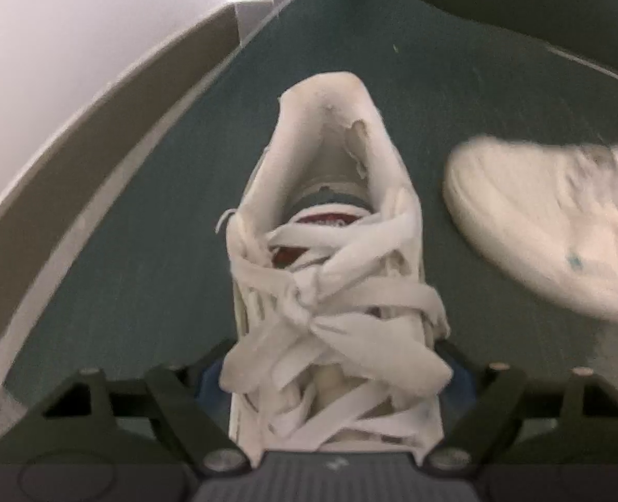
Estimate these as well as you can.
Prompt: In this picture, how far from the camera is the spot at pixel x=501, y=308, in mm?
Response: The camera is 225 mm from the spot at pixel x=501, y=308.

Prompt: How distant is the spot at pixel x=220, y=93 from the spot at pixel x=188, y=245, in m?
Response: roughly 0.18 m

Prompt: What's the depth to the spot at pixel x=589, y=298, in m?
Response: The depth is 0.21 m.

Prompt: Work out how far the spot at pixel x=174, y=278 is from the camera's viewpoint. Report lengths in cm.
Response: Depth: 25 cm.

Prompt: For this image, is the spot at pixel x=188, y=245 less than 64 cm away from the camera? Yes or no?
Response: Yes

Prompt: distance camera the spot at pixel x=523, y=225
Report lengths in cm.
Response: I'd estimate 22 cm.

